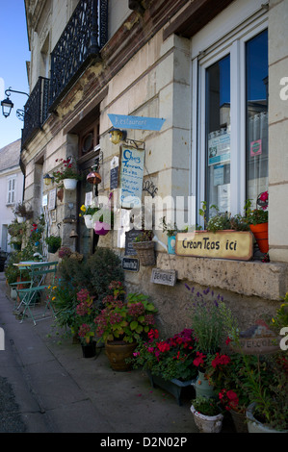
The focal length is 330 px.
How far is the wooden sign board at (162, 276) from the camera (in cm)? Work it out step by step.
Opposite edges: (151, 275), (176, 278)
Actual span ≈ 27.7 cm
Span in the image = √((176 − 151)² + (278 − 275)²) = 25 px
Depth = focal length × actual span ÷ span in the image = 330 × 27.7 ÷ 25 = 365.6 cm
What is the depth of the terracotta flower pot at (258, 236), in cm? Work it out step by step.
Opposite edges: (262, 223), (264, 254)
Actual span ≈ 25.9 cm
Span in the image = √((264 − 262)² + (254 − 223)²) = 31 px
Depth = focal length × actual span ÷ span in the image = 330 × 25.9 ÷ 31 = 275.7 cm
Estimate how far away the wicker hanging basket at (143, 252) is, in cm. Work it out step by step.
Opposite edges: (144, 241), (144, 266)
Actual span ≈ 29.2 cm
Span in the image = 266 − 241 = 25 px
Depth = focal length × actual span ÷ span in the image = 330 × 29.2 ÷ 25 = 385.4 cm
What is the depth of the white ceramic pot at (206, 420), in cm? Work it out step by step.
Opposite edges: (190, 409), (222, 419)
Actual span ≈ 23.4 cm
Span in the image = √((222 − 190)² + (419 − 409)²) = 34 px
Depth = focal length × actual span ÷ span in the image = 330 × 23.4 ÷ 34 = 227.1 cm
